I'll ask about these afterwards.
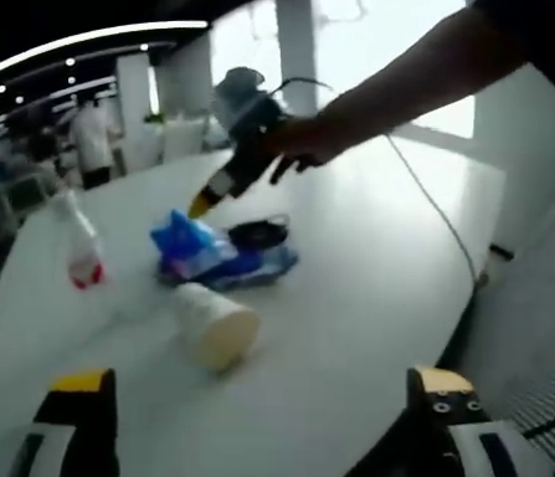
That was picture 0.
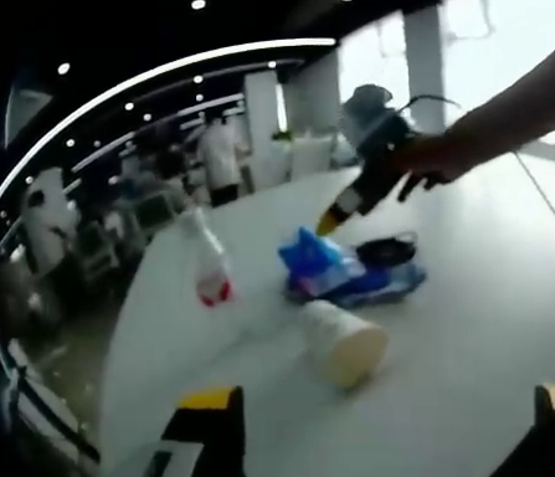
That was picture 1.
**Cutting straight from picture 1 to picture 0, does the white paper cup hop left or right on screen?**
left

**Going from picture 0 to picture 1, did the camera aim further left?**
yes

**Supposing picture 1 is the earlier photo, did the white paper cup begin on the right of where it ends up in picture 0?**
yes

